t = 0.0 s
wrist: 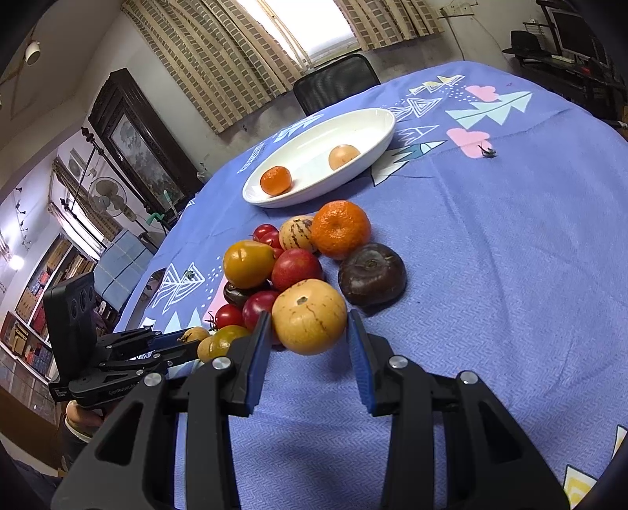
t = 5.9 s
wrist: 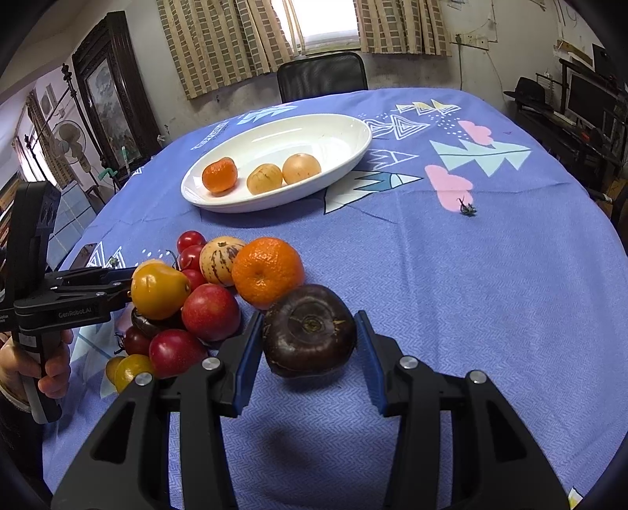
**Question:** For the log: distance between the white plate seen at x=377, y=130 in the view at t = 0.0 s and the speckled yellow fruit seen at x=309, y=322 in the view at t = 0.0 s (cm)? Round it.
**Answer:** 33cm

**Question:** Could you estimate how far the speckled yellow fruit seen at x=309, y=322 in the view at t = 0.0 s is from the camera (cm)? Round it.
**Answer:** 10cm

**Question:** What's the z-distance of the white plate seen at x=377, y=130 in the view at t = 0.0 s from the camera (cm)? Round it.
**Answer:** 32cm

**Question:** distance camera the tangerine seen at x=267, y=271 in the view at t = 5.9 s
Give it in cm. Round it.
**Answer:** 14cm

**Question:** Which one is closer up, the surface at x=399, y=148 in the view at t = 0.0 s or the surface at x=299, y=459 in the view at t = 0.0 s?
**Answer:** the surface at x=299, y=459 in the view at t = 0.0 s

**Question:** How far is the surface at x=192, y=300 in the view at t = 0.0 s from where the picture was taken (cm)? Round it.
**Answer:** 29cm

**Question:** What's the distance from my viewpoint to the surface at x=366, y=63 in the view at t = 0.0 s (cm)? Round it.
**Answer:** 87cm

